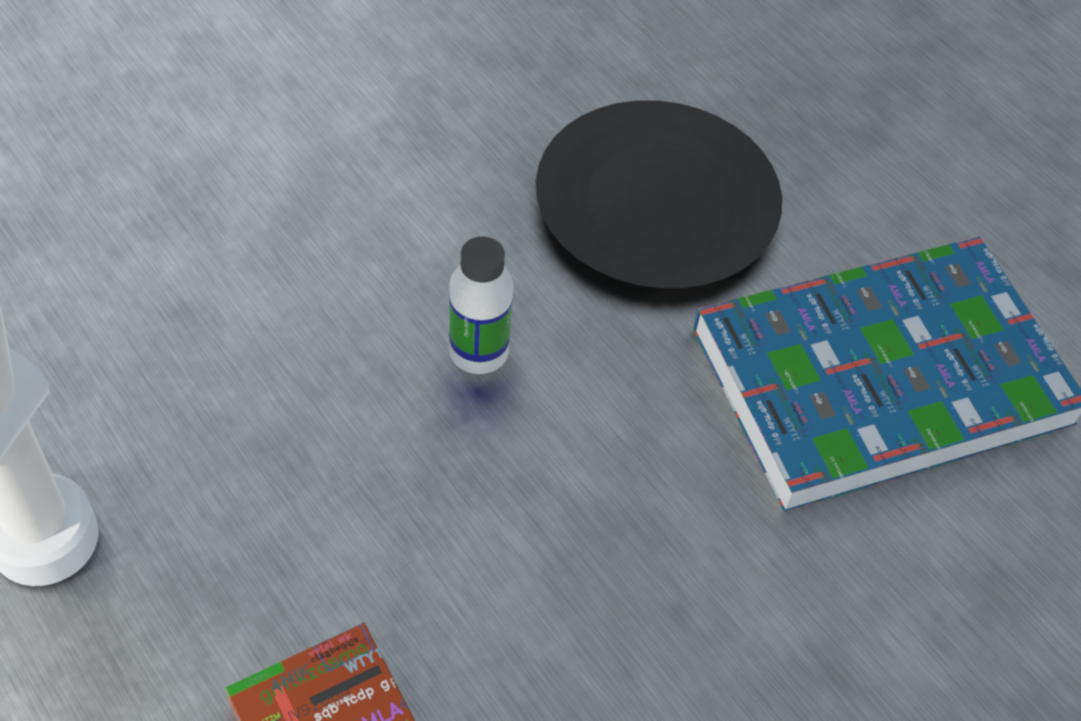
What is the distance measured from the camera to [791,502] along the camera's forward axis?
39.37 inches

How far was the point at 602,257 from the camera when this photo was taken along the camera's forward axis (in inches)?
43.64

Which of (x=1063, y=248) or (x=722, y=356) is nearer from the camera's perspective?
(x=722, y=356)

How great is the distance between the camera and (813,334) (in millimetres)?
1059

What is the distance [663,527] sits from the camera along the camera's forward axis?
0.993 m

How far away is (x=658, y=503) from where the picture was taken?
100.3 cm

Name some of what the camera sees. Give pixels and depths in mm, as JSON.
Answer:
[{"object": "bottle", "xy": [480, 307], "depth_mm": 990}, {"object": "plate", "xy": [659, 194], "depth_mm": 1159}]

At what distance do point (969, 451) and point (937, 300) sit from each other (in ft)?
0.398

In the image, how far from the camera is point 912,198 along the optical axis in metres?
1.178

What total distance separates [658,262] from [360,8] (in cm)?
37.5

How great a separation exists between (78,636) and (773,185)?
0.624 m

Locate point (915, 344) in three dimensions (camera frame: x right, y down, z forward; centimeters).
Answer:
(27.5, -1.2, 105.9)

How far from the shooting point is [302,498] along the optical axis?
3.244 feet

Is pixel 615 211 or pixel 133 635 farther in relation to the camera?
pixel 615 211

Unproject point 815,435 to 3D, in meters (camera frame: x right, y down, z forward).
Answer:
(0.193, 0.052, 1.009)

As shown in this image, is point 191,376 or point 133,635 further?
point 191,376

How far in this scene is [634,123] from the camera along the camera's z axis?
1192mm

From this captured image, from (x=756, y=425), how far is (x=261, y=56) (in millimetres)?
538
